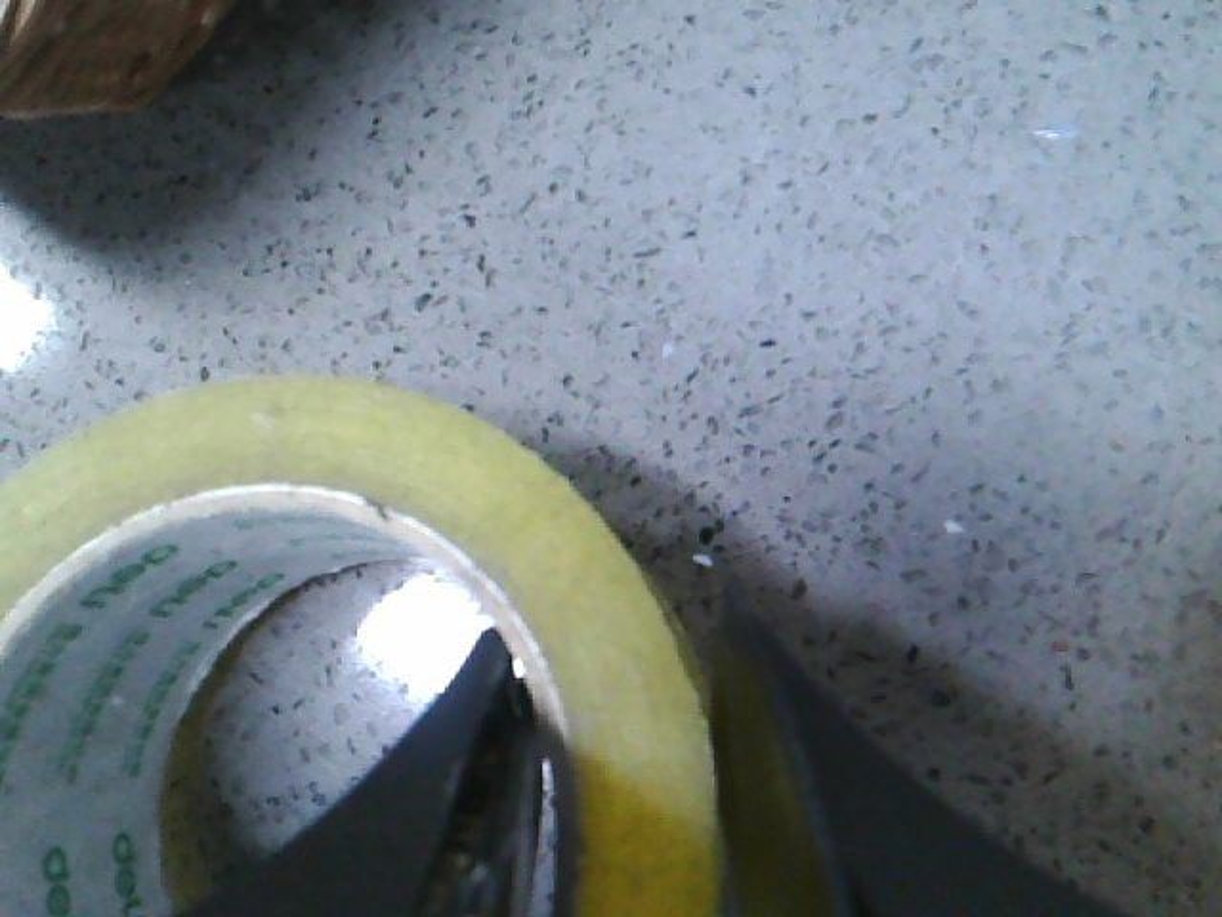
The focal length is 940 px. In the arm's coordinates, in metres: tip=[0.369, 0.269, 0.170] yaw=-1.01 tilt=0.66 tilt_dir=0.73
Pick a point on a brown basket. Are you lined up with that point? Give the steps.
Brown basket: at (73, 56)
Spot straight below the gripper: (629, 694)
Offset right in the picture ≈ -0.083 m
Offset up in the picture ≈ 0.097 m
Picture right, in the arm's axes = (cos(yaw), sin(yaw)) = (cos(-1.01), sin(-1.01)) = (0.532, -0.847)
Picture up, in the arm's axes = (-sin(yaw), cos(yaw)) = (0.847, 0.532)
Move = offset right × picture right + offset up × picture up = -0.083 × (0.532, -0.847) + 0.097 × (0.847, 0.532) = (0.038, 0.122) m
Target = tip + move = (0.369, 0.269) + (0.038, 0.122) = (0.407, 0.391) m
Distance to move = √(0.038² + 0.122²) = 0.128 m
Lined up (within 0.02 m)? 0.128 ≥ 0.02, so no
